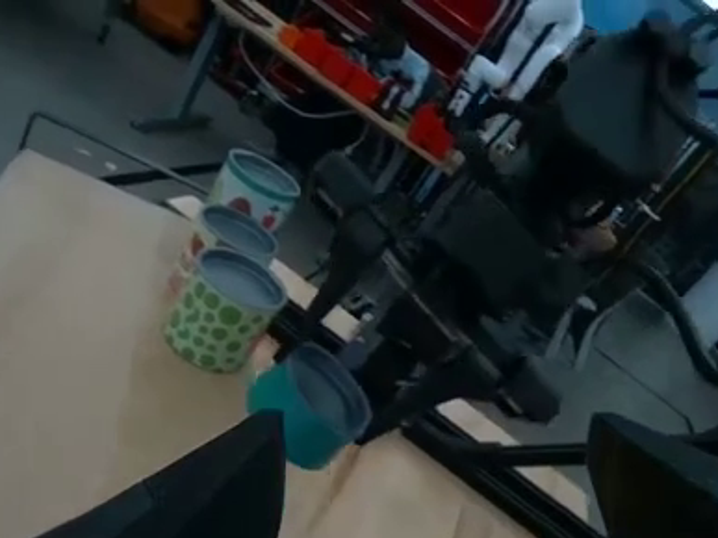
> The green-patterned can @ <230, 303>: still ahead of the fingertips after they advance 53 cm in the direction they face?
No.
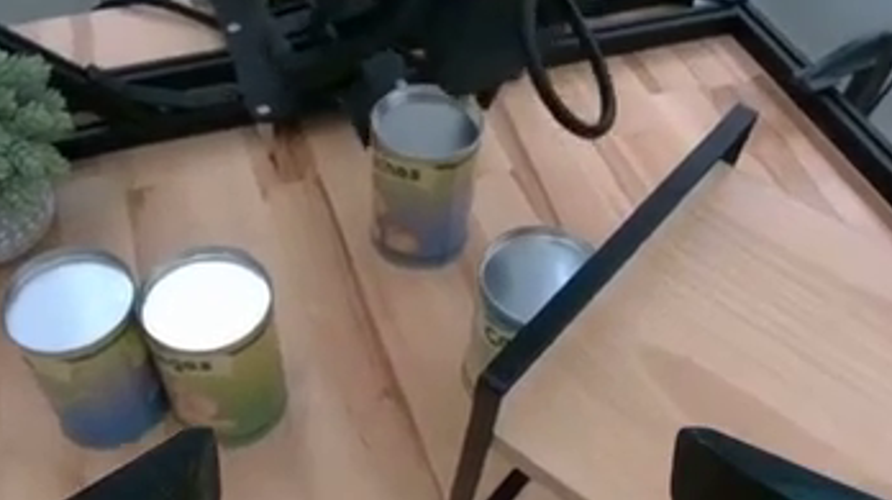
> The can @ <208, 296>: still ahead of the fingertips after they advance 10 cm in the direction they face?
Yes.
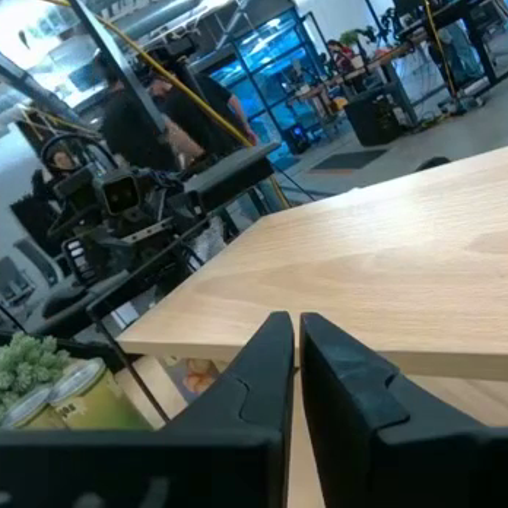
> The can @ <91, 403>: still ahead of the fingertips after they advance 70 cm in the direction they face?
No.
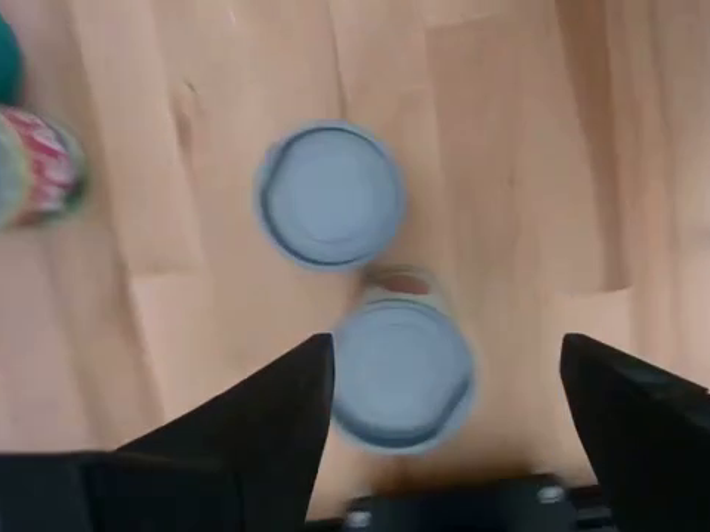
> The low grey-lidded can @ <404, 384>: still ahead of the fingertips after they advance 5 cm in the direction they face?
Yes.
